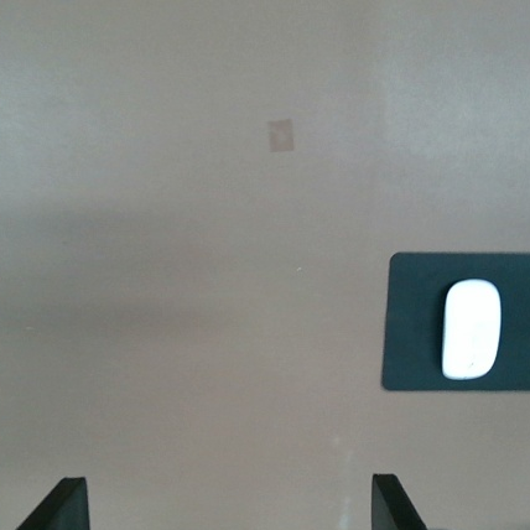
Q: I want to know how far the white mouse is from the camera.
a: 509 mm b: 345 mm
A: a: 509 mm
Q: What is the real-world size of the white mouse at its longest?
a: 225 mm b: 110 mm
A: b: 110 mm
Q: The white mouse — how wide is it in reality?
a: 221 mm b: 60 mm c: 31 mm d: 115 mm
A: b: 60 mm
